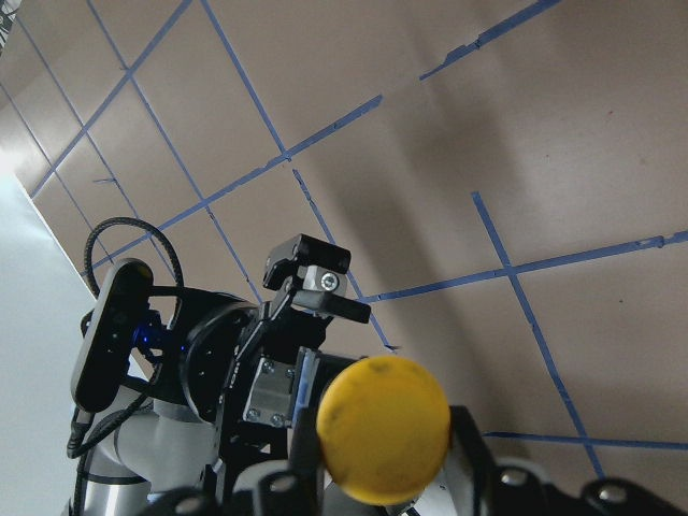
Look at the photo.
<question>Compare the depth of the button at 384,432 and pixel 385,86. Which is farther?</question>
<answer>It would be pixel 385,86.</answer>
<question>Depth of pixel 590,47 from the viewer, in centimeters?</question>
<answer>Roughly 42.3 cm.</answer>
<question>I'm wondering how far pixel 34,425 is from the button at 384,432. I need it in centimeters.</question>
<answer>They're about 139.5 cm apart.</answer>
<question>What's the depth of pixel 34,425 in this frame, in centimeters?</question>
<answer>Around 122.5 cm.</answer>
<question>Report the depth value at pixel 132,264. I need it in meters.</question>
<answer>Pixel 132,264 sits about 0.282 m away.</answer>
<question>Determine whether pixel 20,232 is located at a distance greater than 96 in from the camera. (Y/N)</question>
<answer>N</answer>
